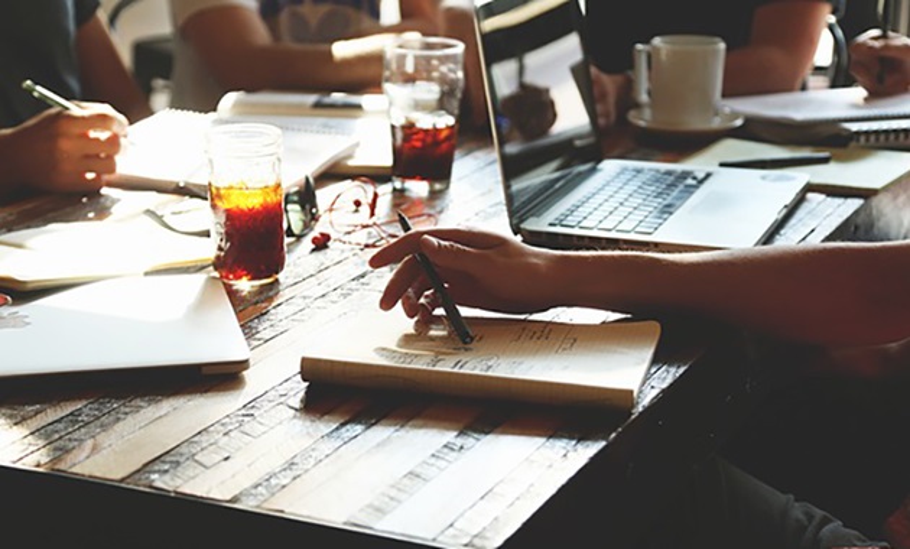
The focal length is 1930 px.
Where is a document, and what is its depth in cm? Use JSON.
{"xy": [488, 357], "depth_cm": 137.4}
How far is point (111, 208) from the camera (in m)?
1.751
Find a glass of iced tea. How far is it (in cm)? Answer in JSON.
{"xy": [246, 202], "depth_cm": 155.9}
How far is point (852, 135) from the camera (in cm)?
198.9
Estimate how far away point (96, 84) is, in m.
2.436
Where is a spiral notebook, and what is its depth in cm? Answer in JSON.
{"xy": [187, 161], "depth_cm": 187.2}
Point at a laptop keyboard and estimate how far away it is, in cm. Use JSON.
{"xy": [633, 200], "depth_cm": 177.9}
